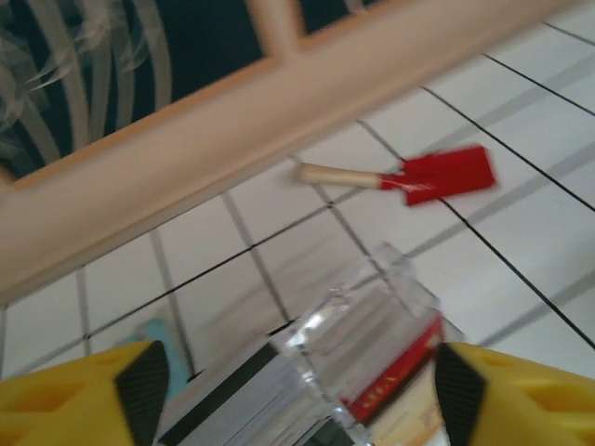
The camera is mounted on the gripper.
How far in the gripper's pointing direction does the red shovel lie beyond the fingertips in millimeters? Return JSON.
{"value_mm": 303}

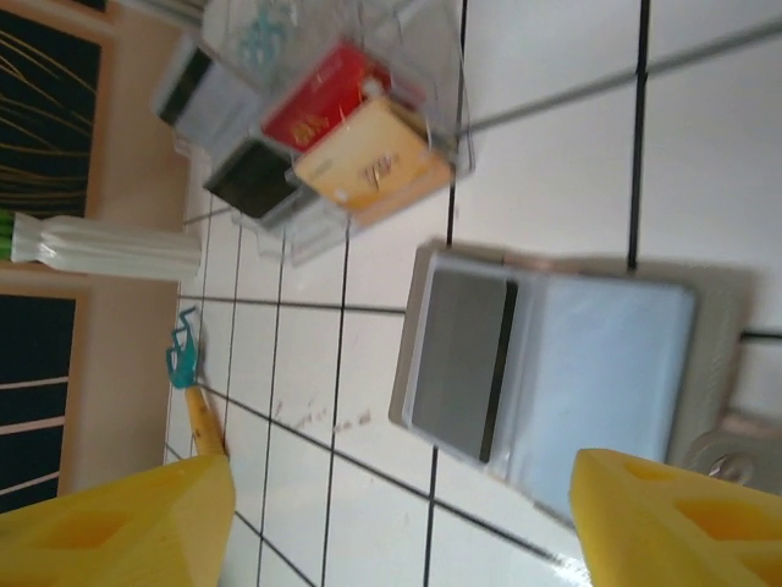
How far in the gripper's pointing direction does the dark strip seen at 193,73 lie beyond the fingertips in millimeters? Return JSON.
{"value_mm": 260}

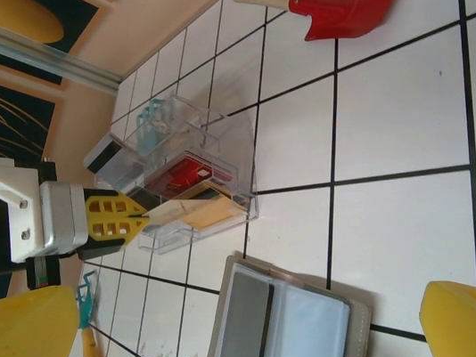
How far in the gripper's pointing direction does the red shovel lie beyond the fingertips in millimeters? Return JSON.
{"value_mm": 259}

